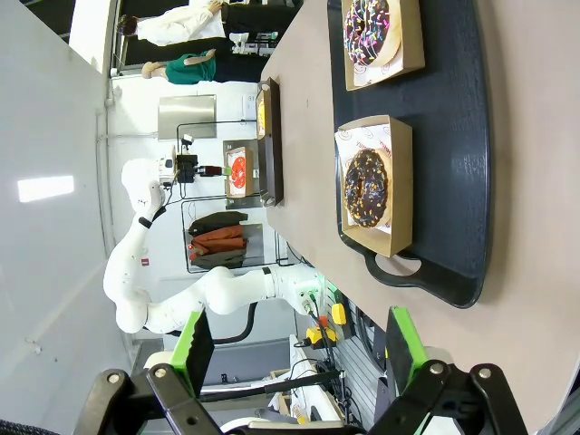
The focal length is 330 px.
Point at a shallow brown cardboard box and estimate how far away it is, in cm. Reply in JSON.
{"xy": [385, 244], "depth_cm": 34.8}
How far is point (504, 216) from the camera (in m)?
0.217
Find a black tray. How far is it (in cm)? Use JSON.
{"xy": [439, 99], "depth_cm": 26.9}
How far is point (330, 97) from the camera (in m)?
0.545
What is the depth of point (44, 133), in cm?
246.8
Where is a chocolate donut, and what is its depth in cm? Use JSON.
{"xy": [365, 180], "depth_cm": 37.3}
